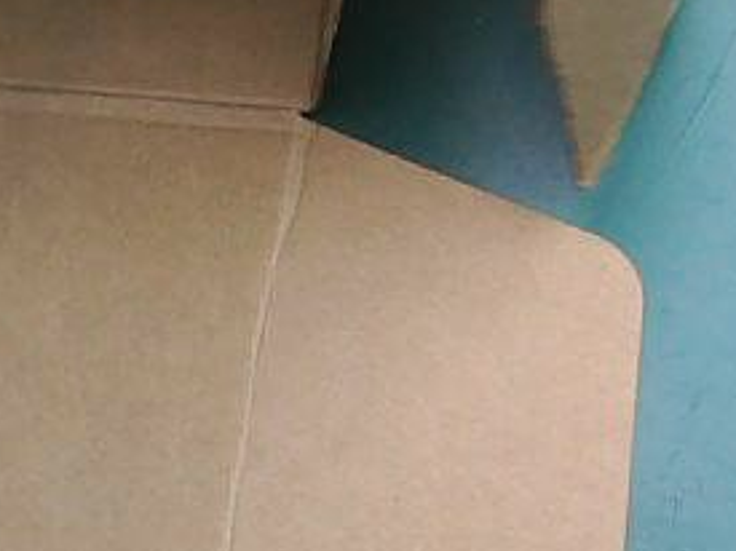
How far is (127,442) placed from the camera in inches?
13.50

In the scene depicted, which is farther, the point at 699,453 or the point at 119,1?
the point at 119,1

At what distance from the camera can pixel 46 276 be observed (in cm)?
36.2

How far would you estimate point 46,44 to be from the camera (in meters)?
0.385

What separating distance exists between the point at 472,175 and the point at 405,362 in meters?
0.054

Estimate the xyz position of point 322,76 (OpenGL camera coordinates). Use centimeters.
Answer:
(-1.2, 5.4, -36.8)

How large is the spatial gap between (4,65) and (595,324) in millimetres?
178

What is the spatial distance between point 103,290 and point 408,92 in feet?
0.314

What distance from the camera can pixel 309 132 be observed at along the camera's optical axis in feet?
1.192

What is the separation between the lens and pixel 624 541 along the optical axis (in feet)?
1.030

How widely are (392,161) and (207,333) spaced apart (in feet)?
0.216

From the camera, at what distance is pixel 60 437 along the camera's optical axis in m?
0.346

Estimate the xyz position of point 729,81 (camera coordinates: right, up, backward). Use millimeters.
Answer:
(97, 53, -350)

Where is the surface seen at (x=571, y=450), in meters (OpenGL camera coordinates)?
(0.050, -0.043, -0.323)

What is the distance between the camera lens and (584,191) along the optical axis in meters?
0.346

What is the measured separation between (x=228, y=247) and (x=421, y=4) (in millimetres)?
86

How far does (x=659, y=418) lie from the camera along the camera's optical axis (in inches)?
12.70

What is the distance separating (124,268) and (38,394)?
38mm

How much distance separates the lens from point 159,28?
1.251ft
